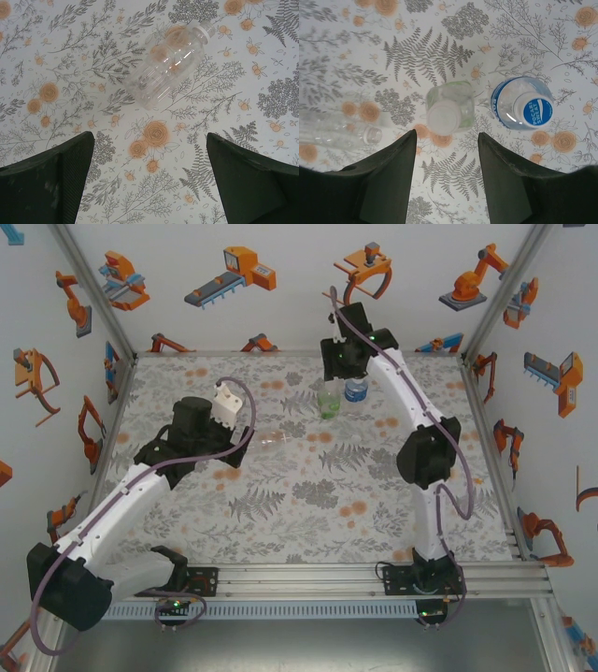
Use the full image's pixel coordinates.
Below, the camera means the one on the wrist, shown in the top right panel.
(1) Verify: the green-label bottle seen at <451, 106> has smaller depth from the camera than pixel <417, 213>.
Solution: Yes.
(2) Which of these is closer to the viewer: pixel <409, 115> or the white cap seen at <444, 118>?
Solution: The white cap seen at <444, 118>.
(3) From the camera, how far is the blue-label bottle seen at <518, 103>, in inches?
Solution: 6.8 inches.
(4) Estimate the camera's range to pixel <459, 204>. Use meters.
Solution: 0.367 meters.
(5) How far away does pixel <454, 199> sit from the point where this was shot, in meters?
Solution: 0.366 meters.
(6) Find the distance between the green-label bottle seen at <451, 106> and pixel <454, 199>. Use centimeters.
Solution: 26.7 centimeters.
